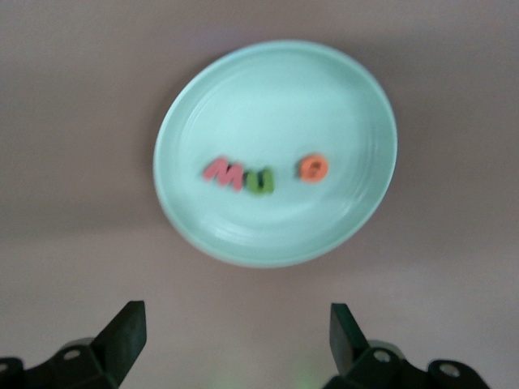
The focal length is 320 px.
[request] Hey, how wide's the green plate? Report lengths in inches. Number only.
[reply] 7.7
